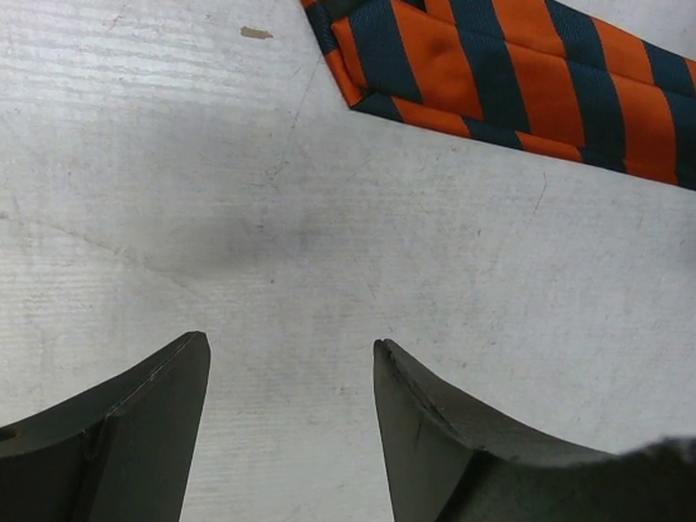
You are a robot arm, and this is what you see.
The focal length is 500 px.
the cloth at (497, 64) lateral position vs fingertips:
8.5 cm right
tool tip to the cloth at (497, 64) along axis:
12.8 cm
